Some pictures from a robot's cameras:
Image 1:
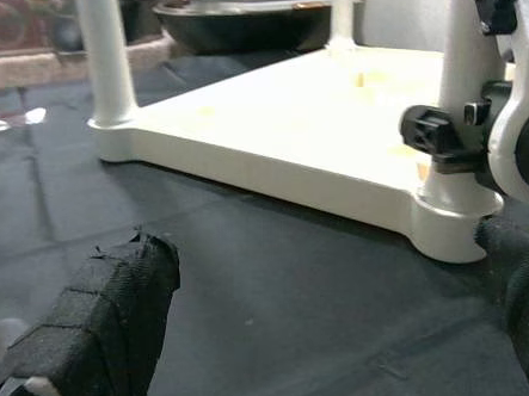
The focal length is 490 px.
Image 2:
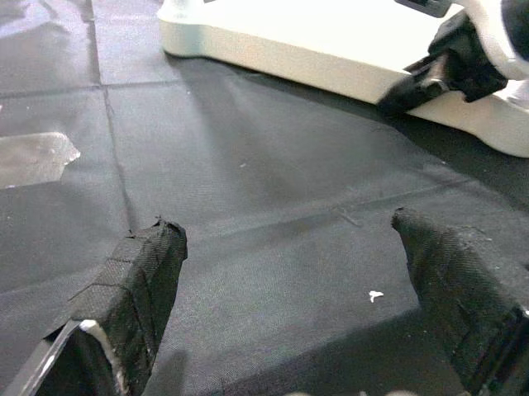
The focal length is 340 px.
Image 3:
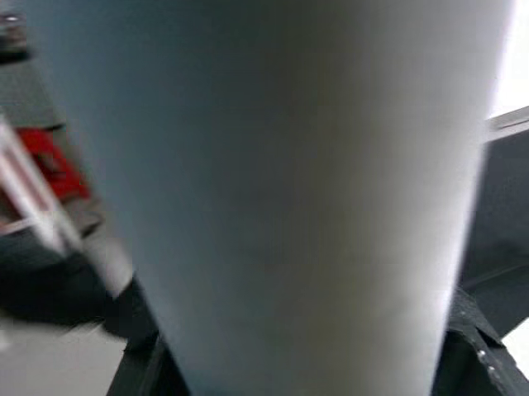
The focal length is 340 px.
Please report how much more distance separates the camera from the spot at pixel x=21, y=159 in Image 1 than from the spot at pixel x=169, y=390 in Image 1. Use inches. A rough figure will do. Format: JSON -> {"answer_in": 10}
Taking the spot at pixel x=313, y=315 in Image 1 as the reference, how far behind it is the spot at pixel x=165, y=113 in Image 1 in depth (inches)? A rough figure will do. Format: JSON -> {"answer_in": 9}
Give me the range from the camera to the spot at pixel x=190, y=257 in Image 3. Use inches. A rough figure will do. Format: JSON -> {"answer_in": 2}
